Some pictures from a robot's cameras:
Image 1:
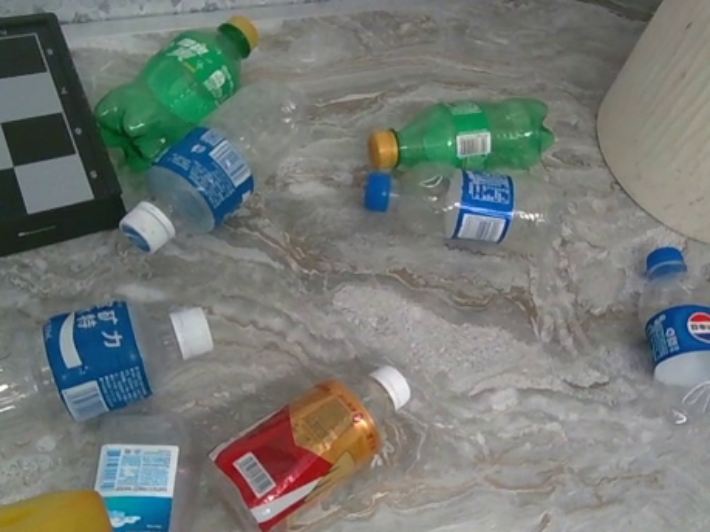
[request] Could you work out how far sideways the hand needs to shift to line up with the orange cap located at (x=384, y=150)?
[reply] The left-right offset of the orange cap located at (x=384, y=150) with respect to the end effector is 0.020m to the left.
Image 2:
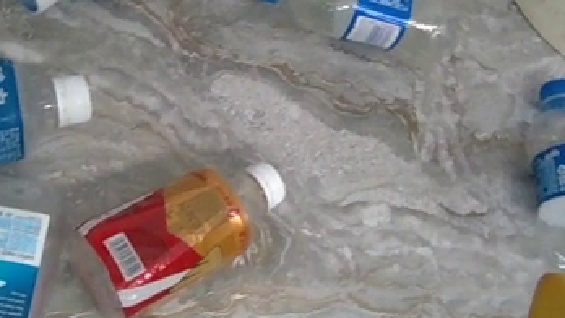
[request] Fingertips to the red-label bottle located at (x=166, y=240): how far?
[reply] The straight-line distance between the gripper tips and the red-label bottle located at (x=166, y=240) is 0.260m.
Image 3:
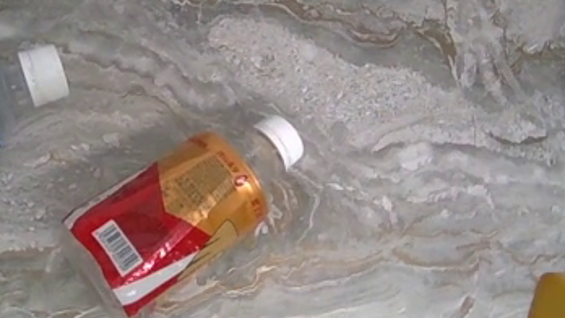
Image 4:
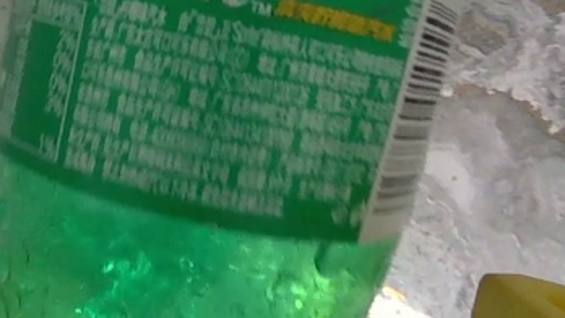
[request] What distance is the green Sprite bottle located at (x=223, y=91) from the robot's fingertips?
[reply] From the fingertips, the distance to the green Sprite bottle located at (x=223, y=91) comes to 0.043m.
